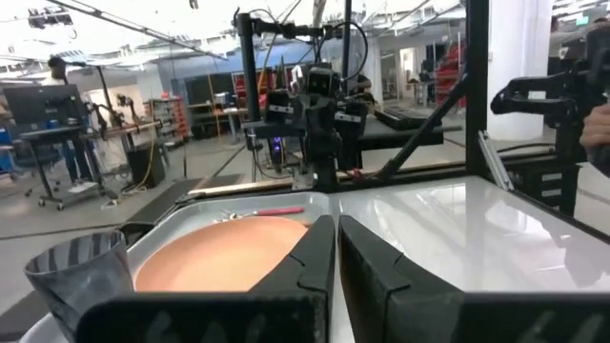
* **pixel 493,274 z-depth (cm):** 36
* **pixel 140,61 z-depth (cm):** 440
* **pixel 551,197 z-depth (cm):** 73
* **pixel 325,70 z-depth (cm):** 53
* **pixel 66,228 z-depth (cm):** 255
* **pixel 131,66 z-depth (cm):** 441
